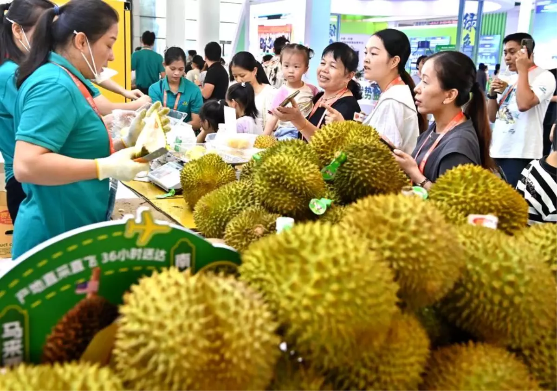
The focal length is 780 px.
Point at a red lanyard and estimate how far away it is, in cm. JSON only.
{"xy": [90, 102], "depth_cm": 255.0}
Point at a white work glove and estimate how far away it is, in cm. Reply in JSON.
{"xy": [119, 166], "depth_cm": 243.8}
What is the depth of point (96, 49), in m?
2.573
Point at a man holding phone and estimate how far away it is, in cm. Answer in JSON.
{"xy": [518, 107], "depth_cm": 450.9}
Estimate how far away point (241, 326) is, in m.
1.532
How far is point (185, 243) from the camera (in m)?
1.695
